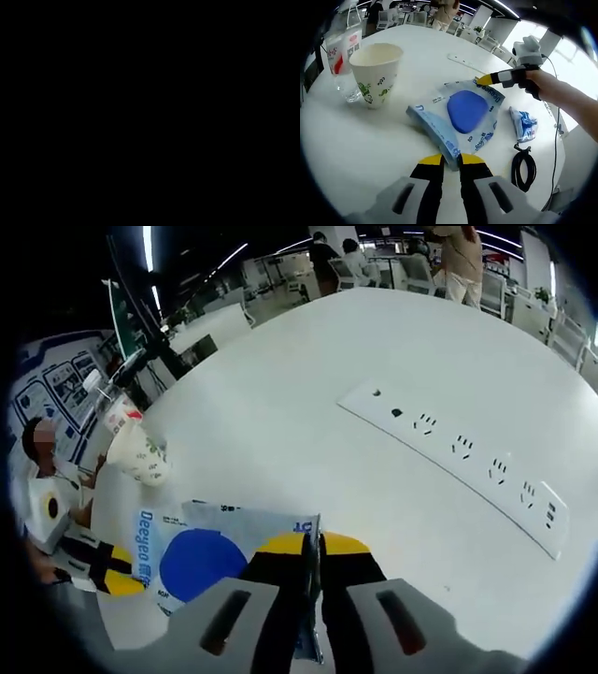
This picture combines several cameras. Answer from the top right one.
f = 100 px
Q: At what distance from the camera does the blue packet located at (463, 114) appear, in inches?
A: approx. 6.5 inches
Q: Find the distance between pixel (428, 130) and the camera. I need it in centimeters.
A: approx. 12.4 centimeters
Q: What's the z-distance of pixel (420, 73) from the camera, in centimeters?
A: approx. 20.3 centimeters
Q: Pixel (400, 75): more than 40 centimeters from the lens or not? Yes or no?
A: no
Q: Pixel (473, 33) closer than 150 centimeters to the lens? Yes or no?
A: no
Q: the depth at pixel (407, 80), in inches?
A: approx. 6.9 inches
